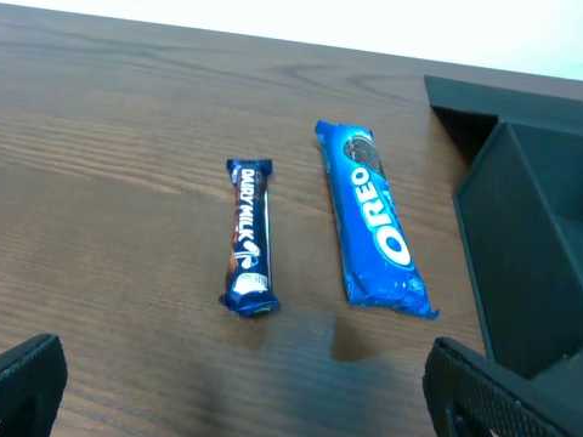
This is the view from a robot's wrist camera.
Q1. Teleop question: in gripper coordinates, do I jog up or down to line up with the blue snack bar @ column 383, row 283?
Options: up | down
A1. down

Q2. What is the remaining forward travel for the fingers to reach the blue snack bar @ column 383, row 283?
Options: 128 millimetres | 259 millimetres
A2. 128 millimetres

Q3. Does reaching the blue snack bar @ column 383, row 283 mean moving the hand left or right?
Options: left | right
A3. right

